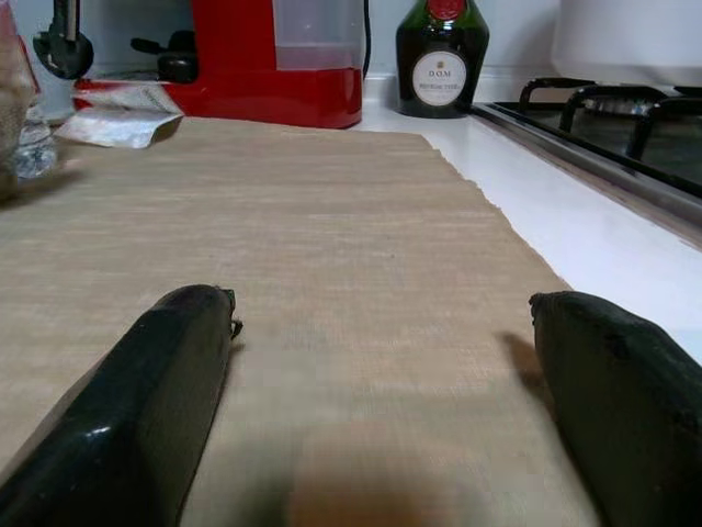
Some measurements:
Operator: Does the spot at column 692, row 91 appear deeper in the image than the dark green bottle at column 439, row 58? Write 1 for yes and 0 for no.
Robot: 0
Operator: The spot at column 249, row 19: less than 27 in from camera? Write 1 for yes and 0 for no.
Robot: 1
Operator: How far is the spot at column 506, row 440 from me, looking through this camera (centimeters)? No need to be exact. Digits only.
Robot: 9
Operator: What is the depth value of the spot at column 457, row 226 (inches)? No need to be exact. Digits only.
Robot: 7
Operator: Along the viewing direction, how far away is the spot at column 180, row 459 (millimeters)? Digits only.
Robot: 70
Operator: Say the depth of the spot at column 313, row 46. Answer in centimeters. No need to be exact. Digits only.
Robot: 36
